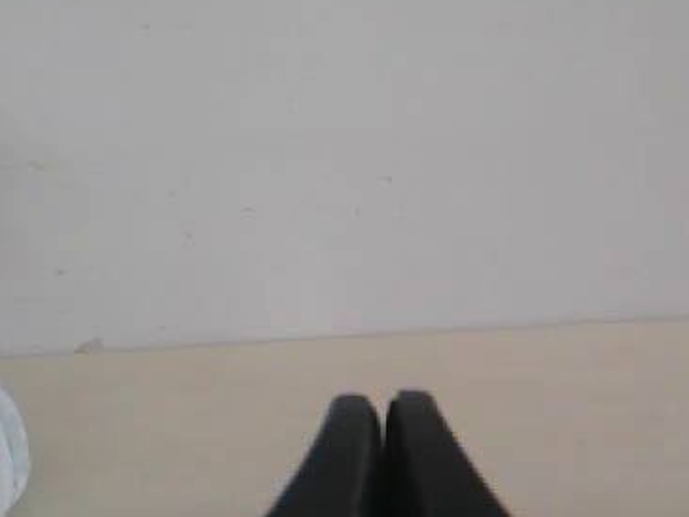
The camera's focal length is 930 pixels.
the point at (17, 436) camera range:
517mm
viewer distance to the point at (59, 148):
657mm
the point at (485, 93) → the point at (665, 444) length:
255mm
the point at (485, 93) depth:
632mm
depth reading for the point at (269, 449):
569mm
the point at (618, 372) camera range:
627mm
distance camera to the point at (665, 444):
545mm
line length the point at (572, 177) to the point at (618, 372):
139mm
